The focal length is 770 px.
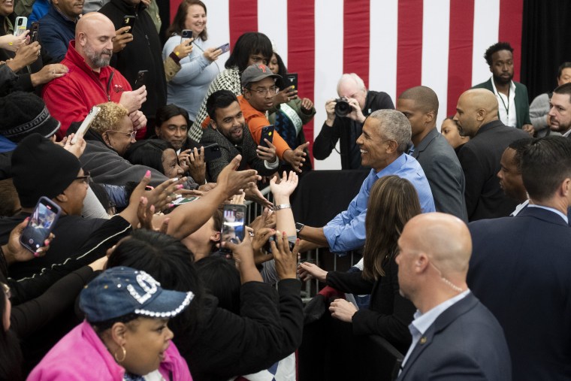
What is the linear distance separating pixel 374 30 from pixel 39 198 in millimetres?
5105

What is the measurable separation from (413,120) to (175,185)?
2.26m

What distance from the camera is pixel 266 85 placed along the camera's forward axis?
5.67m

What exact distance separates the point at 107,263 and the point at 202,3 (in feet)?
14.2

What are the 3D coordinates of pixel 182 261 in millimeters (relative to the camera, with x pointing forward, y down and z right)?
(2426, 223, -326)

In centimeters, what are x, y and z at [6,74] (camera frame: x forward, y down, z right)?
(418, -63, -152)

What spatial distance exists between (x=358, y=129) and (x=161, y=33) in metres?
2.28

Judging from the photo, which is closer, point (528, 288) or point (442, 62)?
point (528, 288)

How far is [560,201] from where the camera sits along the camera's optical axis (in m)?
2.94

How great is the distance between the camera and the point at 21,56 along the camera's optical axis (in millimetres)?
4535

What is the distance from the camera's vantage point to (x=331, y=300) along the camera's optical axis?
378cm

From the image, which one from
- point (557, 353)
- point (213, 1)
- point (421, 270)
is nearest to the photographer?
point (421, 270)

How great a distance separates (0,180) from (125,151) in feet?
4.28

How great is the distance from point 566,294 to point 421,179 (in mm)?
1583

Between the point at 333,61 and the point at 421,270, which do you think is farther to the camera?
the point at 333,61

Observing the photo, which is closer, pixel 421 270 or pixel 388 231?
pixel 421 270

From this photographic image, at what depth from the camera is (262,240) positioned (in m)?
3.11

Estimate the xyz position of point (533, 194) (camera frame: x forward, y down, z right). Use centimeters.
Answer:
(296, 1, 95)

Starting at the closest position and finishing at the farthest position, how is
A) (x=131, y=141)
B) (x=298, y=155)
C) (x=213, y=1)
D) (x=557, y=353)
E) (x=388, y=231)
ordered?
(x=557, y=353)
(x=388, y=231)
(x=131, y=141)
(x=298, y=155)
(x=213, y=1)

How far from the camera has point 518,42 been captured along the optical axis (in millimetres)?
7672

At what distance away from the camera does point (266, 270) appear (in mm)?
3584

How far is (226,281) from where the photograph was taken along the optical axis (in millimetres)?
2838

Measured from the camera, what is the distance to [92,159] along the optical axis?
13.1 ft
